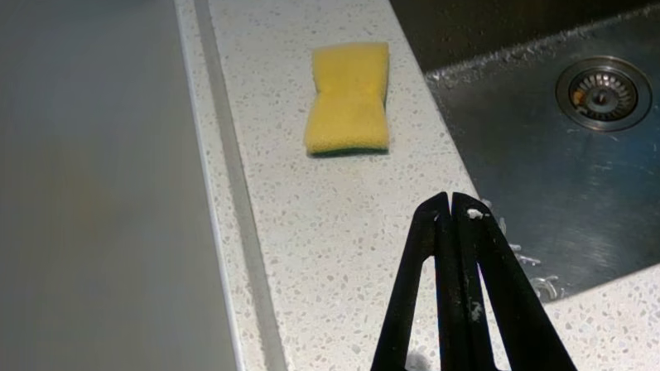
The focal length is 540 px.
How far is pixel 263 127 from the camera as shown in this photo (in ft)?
1.428

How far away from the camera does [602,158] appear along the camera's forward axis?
55.7 cm

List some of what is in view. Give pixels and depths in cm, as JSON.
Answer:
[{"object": "sponge", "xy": [349, 98], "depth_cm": 41.7}]

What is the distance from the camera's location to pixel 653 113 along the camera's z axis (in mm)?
574

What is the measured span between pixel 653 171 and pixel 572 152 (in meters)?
0.089

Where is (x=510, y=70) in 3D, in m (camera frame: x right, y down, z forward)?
(0.219, -0.139, 0.640)

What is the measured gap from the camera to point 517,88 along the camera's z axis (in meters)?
0.624

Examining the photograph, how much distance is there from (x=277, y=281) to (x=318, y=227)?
1.83 inches

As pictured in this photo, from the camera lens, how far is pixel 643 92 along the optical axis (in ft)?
1.934

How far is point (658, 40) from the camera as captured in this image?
625 mm

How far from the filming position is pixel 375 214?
1.231 feet

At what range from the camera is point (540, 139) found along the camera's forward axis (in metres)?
0.580

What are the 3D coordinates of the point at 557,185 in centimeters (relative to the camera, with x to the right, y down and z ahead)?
(24.3, -0.1, 54.8)

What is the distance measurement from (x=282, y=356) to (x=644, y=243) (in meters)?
0.390

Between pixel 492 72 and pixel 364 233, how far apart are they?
1.201ft

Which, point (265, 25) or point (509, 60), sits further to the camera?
point (509, 60)

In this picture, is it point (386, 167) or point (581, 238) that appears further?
point (581, 238)

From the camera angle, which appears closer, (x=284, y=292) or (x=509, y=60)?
(x=284, y=292)
